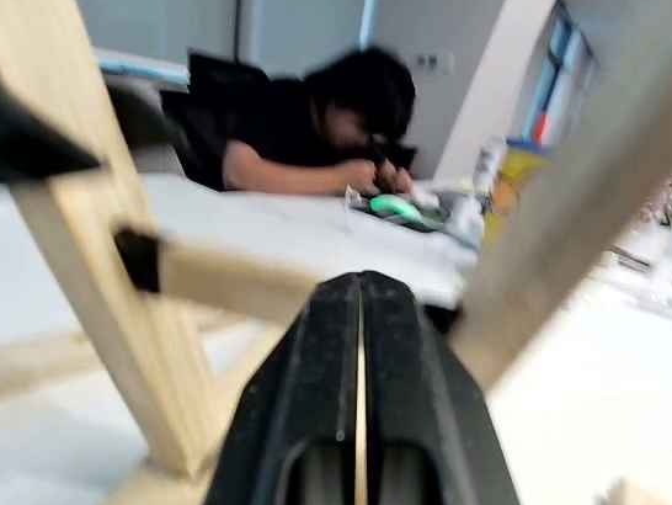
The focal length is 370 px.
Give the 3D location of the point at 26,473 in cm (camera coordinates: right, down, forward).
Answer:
(-14.4, 10.3, 17.3)

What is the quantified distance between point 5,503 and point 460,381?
210mm

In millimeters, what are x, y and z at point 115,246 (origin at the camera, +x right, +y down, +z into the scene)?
(-76, -2, 132)

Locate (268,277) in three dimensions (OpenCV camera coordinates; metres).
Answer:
(-0.022, 0.008, 0.123)

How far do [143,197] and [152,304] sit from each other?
41mm

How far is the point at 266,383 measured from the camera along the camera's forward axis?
0.061 metres

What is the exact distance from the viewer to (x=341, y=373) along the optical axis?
2.34 inches

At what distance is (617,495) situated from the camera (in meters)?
0.182

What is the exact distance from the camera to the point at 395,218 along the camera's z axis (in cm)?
71.9

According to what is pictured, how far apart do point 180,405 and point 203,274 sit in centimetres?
7.7

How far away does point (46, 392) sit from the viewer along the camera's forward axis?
0.720 feet

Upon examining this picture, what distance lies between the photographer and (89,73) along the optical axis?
12.1 cm

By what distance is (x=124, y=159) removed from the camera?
0.134 m

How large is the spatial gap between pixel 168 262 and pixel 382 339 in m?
0.094

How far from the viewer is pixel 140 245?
0.430 ft

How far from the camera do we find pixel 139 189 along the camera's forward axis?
0.466 ft

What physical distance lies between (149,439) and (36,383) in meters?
0.106
